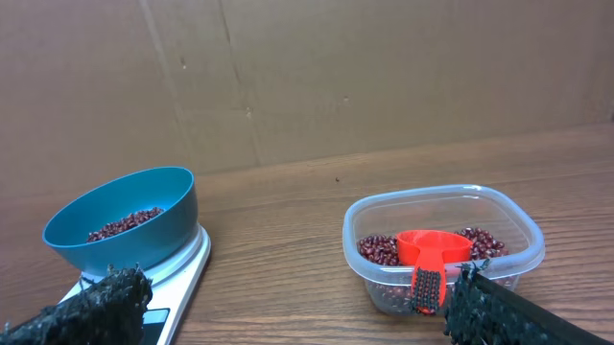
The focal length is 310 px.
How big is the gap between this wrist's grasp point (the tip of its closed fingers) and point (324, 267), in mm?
271

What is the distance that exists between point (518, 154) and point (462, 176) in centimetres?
11.7

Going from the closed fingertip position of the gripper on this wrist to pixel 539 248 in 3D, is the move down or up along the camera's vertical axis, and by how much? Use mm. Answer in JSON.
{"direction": "down", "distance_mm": 24}

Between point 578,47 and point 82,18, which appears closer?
point 578,47

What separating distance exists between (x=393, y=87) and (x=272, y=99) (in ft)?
0.73

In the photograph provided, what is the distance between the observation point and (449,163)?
0.52 meters

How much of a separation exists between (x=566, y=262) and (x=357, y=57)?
0.41 m

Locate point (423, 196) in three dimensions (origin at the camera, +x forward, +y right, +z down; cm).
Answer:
(32.6, 12.5, 2.7)

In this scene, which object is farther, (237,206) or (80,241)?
(237,206)

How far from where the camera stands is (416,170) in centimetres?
51.9

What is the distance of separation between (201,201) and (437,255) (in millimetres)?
429

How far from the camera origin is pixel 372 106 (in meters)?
0.58

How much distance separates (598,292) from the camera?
26.8cm

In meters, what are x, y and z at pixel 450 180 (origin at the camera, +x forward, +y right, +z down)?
(0.473, 0.223, 0.015)

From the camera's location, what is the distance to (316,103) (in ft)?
1.93

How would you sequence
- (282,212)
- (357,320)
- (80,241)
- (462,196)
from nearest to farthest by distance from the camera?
1. (357,320)
2. (462,196)
3. (80,241)
4. (282,212)

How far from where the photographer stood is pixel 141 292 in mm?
90

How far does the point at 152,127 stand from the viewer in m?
0.64

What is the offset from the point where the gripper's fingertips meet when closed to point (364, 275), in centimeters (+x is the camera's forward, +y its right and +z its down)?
(15.4, 4.8, 4.9)

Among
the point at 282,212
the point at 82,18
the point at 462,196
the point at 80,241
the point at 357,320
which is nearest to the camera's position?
the point at 357,320

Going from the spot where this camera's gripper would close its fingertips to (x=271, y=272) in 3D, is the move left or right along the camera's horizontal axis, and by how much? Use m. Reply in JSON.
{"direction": "left", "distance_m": 0.038}

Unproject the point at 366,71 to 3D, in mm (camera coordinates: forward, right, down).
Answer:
(555, 110, -178)

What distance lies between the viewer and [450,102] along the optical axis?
1.852 feet

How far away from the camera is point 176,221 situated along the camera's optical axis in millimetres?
341

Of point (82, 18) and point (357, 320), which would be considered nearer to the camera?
point (357, 320)

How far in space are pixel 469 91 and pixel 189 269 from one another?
537mm

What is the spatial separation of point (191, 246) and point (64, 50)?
498mm
